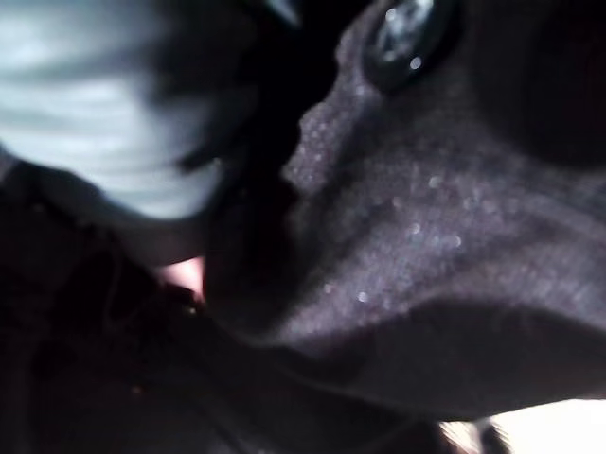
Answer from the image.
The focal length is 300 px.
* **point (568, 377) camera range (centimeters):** 7.3
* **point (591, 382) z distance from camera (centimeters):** 7.2
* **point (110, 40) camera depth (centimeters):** 7.2
